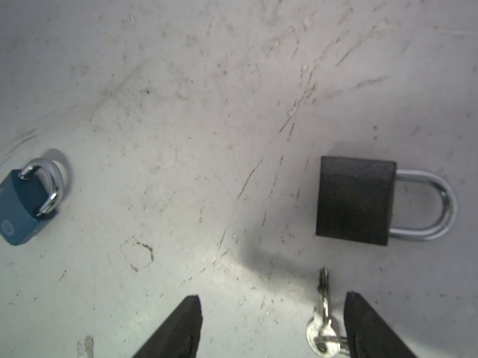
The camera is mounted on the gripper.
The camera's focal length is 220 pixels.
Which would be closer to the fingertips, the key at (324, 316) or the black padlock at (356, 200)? the key
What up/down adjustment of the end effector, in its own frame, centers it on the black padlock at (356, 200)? 1.6 inches up
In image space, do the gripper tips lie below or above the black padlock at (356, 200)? below
